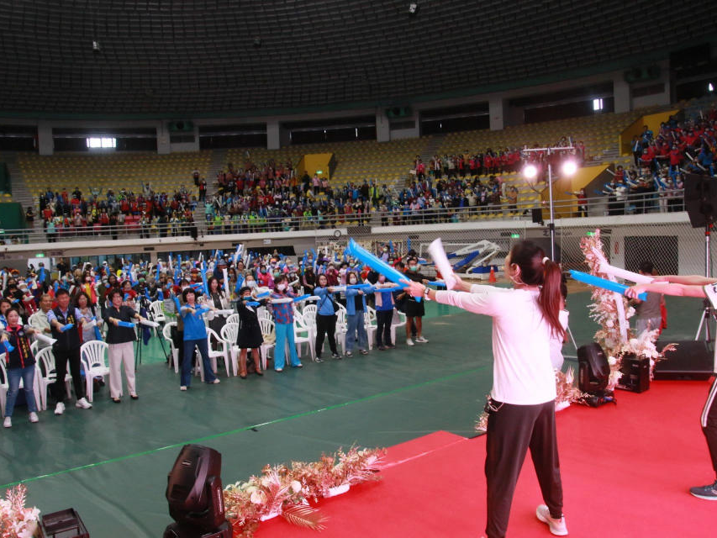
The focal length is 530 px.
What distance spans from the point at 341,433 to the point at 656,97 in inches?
998

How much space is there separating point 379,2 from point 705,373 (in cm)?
1991

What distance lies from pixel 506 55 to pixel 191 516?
2615cm

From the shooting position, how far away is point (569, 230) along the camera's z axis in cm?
1846

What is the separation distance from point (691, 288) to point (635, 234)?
15.1 meters

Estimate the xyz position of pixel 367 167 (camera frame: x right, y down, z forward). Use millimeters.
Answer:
(512, -5694, 29704)

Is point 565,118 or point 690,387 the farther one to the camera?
point 565,118

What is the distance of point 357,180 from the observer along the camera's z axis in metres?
29.0

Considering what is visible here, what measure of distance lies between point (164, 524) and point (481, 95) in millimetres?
29240

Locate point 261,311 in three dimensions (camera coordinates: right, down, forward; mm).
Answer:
(-2081, 913, 11312)

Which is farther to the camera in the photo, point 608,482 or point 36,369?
point 36,369

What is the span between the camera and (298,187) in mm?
27069

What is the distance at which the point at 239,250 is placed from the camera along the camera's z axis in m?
17.1

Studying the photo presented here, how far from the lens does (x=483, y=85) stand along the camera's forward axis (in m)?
28.4

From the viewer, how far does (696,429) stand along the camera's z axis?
478 cm

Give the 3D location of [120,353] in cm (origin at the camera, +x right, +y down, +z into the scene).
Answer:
(-319, 113, 702)

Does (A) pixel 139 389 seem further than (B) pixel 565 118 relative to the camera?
No

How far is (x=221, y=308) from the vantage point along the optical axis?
8.64 m

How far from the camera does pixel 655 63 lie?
24214 mm

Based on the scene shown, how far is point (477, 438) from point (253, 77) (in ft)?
84.3

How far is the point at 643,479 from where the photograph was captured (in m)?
3.84

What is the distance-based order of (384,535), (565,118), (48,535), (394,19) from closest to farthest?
(48,535), (384,535), (394,19), (565,118)

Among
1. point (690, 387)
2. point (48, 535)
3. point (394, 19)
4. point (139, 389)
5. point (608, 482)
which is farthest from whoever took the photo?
point (394, 19)
